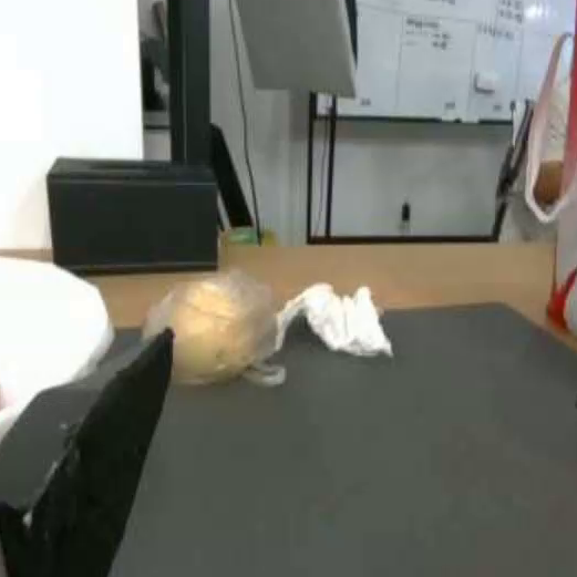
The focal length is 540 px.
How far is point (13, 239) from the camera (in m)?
0.75
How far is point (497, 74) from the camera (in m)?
3.29
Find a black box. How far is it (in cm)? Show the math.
Position in the image: (126, 216)
Opposite edges: (50, 215), (218, 215)
Apparent size = 218 - 50 = 168 px
Physical size ≈ 19.9 cm
Distance = focal length × physical size / apparent size = 540 × 19.9 / 168 = 64.0 cm
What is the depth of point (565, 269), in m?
0.59
